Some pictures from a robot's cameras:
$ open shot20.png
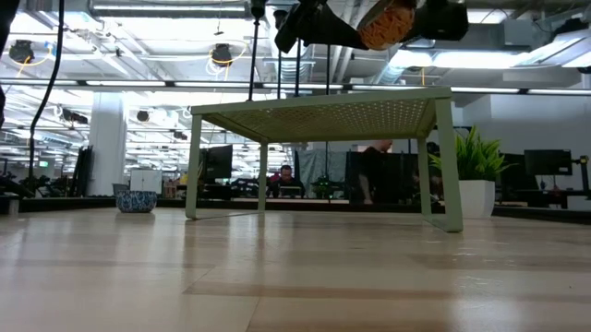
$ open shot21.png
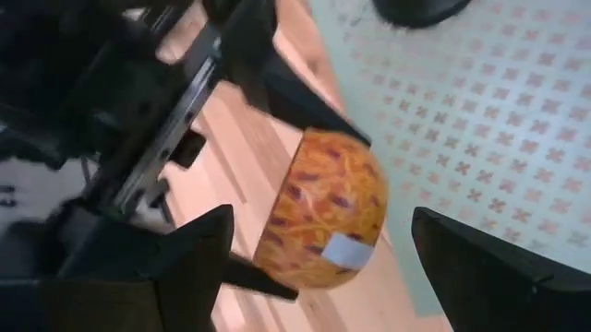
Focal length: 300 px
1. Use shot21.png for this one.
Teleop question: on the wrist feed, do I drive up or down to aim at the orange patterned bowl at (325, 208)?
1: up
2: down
1
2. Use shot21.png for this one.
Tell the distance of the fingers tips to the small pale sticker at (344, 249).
0.016 metres
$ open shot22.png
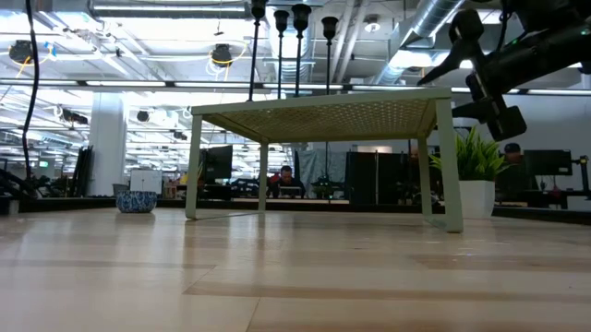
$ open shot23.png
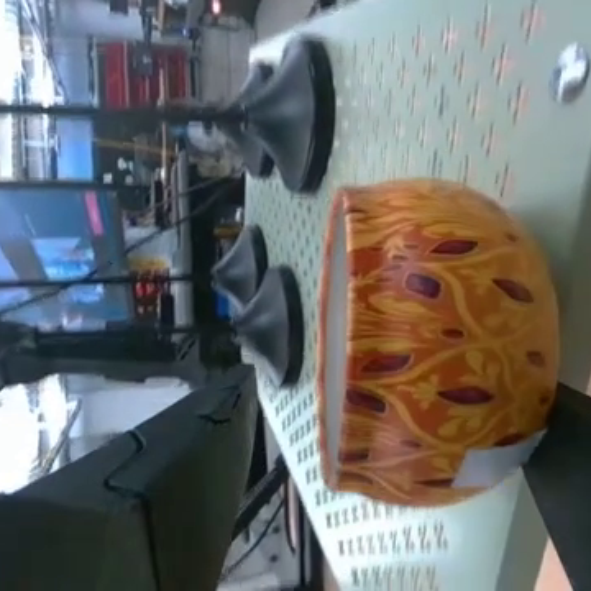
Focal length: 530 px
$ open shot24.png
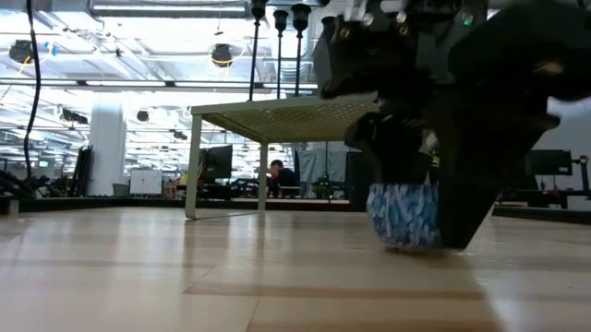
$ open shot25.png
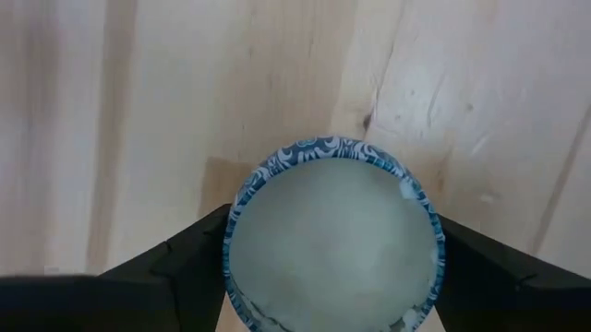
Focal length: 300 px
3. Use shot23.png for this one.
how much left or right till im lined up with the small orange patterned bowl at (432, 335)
0.004 metres to the right
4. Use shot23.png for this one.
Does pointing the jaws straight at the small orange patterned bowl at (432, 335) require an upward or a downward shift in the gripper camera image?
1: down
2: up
2
